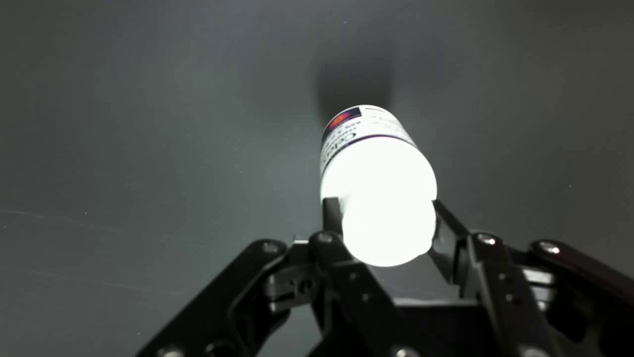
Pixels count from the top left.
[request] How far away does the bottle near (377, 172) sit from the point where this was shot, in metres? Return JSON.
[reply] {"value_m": 0.156}
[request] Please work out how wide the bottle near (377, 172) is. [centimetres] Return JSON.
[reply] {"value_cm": 4.5}
